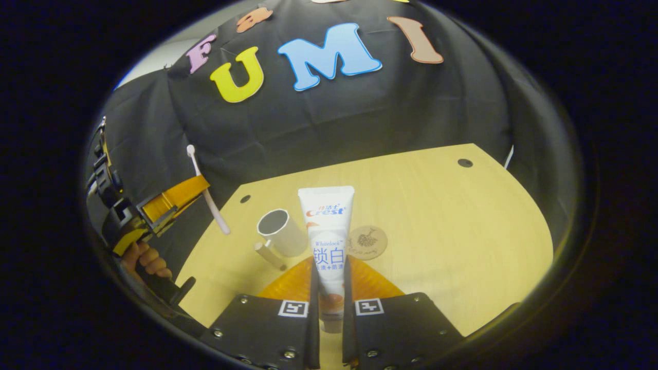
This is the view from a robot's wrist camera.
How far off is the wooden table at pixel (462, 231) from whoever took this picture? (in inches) 9.9 in
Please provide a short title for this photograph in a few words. Gripper Grasping a Toothpaste Tube
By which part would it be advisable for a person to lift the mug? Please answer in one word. Handle
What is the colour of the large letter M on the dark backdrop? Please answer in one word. Blue
